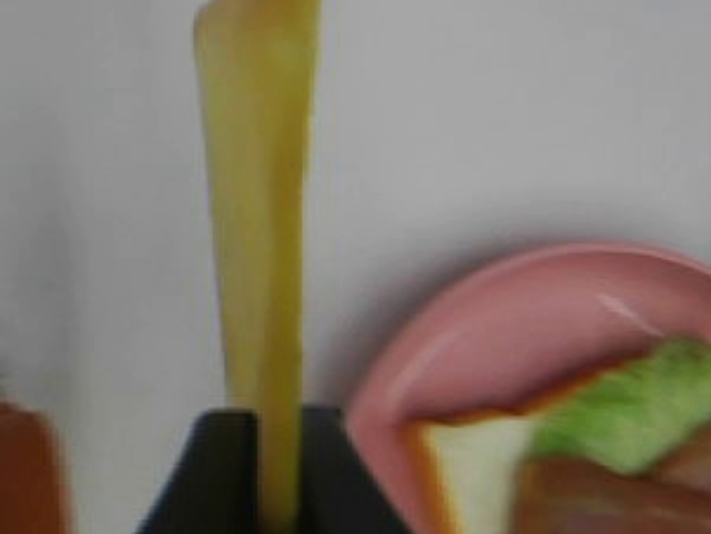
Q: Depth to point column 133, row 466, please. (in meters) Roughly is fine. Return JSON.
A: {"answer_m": 0.37}
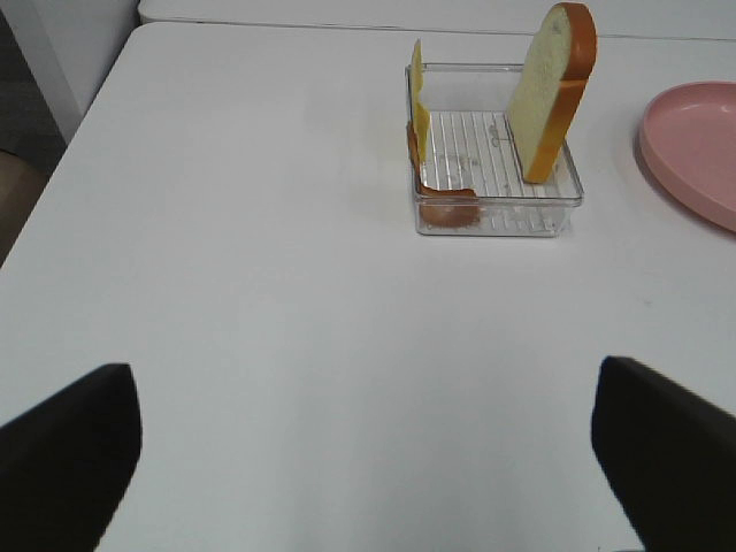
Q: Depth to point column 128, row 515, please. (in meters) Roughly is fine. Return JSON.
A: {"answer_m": 0.33}
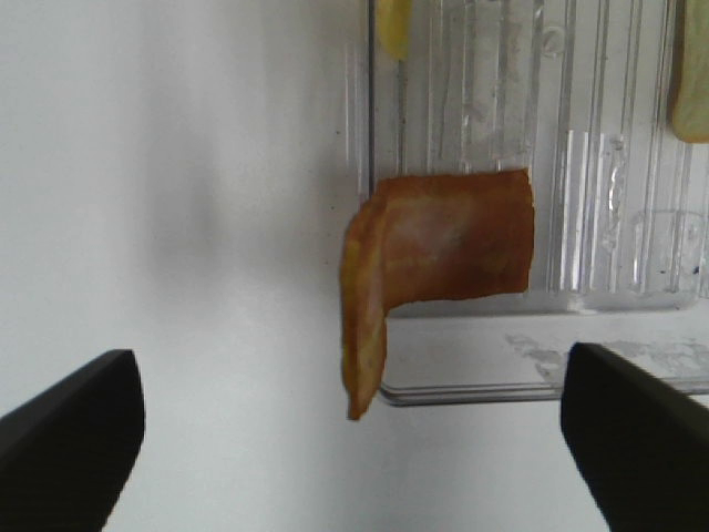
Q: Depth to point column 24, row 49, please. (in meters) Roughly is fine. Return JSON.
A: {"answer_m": 0.17}
